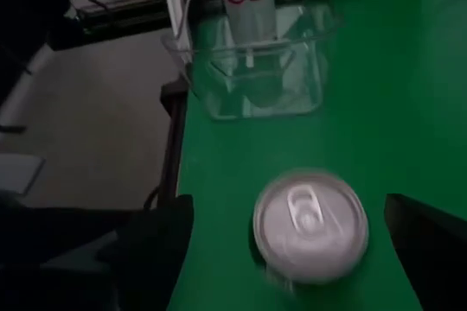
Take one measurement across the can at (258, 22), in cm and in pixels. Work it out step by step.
True size ~ 6.5 cm
Endpoints: (229, 22), (276, 22)
Size in the image = 276 - 229 = 47 px
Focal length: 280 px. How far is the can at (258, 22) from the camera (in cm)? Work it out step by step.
Distance = focal length * true size / size in the image = 280 * 6.5 / 47 = 38.7 cm
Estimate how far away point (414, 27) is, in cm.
36.8
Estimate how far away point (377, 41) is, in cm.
36.6
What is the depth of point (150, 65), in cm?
44.7
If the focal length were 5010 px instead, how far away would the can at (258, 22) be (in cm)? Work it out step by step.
Distance = focal length * true size / size in the image = 5010 * 6.5 / 47 = 692.9 cm
